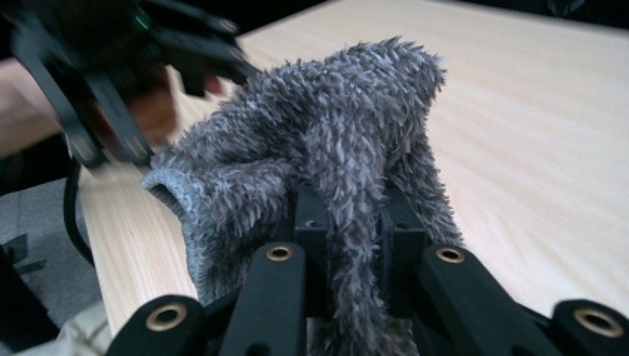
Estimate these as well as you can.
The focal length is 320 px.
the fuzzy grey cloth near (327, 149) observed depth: 0.084 metres
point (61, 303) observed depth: 1.007 metres
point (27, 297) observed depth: 0.402 metres
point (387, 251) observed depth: 0.076 metres
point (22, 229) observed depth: 1.277 metres
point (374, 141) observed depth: 0.084 metres
